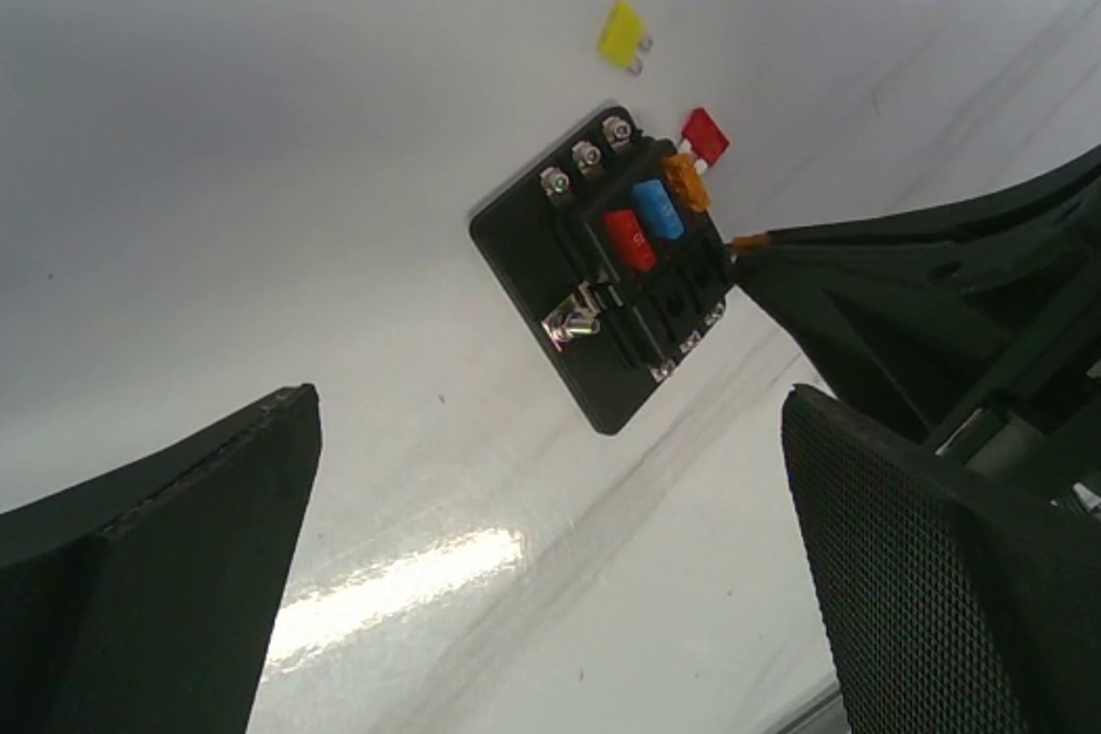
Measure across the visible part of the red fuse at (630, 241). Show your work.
Actual size ≈ 2.0 cm
Edge pixels: (615, 211), (645, 271)
Size in the image = √((645 − 615)² + (271 − 211)²) = 67 px
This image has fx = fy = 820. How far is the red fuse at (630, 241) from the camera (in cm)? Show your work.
Distance from the camera = focal length × actual size ÷ size in the image = 820 × 2.0 ÷ 67 = 24.5 cm
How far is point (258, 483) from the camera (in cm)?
12.0
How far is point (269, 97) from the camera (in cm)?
20.5
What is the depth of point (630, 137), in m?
0.267
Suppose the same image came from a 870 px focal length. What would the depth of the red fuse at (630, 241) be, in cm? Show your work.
Distance from the camera = focal length × actual size ÷ size in the image = 870 × 2.0 ÷ 67 = 26.0 cm
